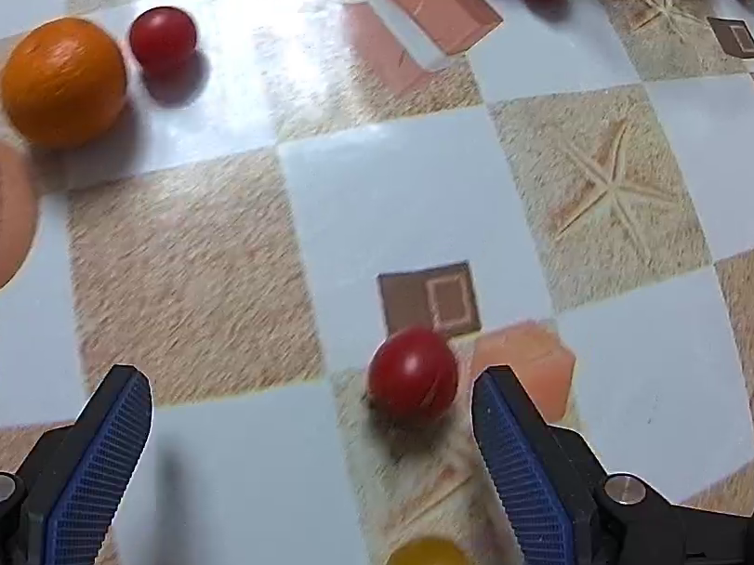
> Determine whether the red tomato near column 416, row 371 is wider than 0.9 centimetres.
yes
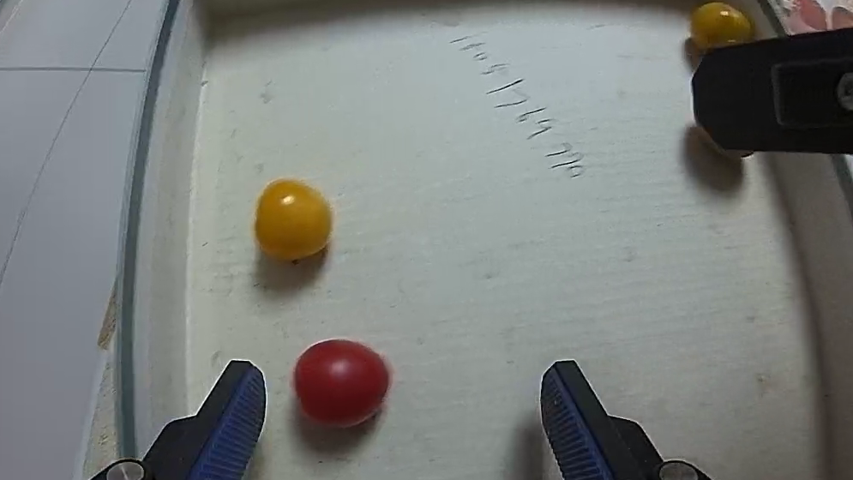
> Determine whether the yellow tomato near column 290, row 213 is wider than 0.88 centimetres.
yes
